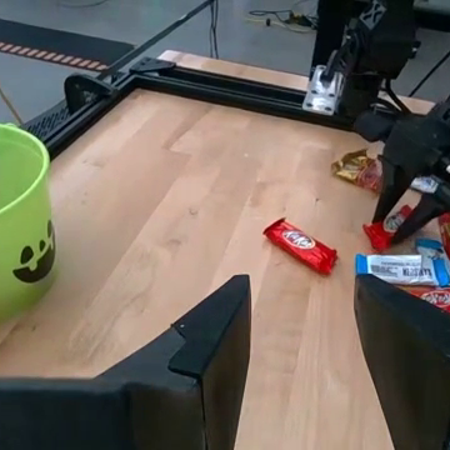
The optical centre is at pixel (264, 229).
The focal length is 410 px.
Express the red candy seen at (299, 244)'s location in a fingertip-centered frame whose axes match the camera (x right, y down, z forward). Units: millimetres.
(27, -3, 317)
